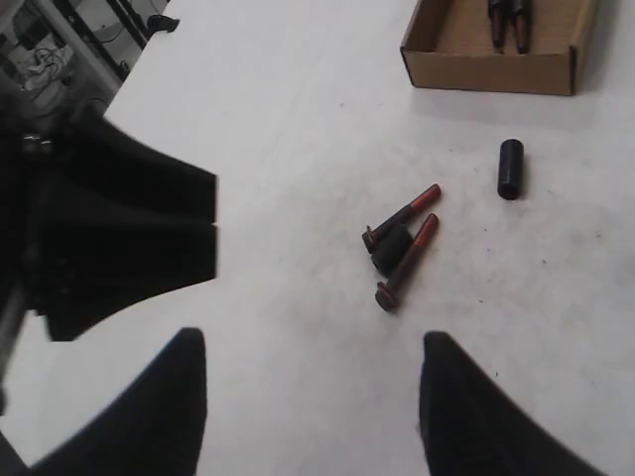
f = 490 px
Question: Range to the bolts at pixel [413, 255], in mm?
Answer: It's 345 mm away.

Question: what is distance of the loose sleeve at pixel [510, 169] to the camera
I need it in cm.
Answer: Depth: 33.7 cm.

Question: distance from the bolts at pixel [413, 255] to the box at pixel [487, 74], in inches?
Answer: Just about 6.1 in.

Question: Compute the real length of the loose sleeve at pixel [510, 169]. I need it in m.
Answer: 0.043 m, roughly.

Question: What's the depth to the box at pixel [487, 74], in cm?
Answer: It's about 38.1 cm away.

